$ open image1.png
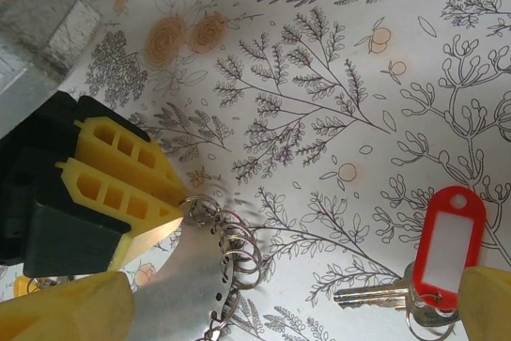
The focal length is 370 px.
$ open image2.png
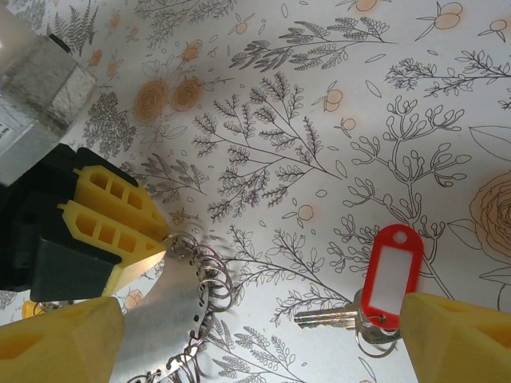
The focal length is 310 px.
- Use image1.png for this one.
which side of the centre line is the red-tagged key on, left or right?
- right
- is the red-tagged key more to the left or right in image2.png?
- right
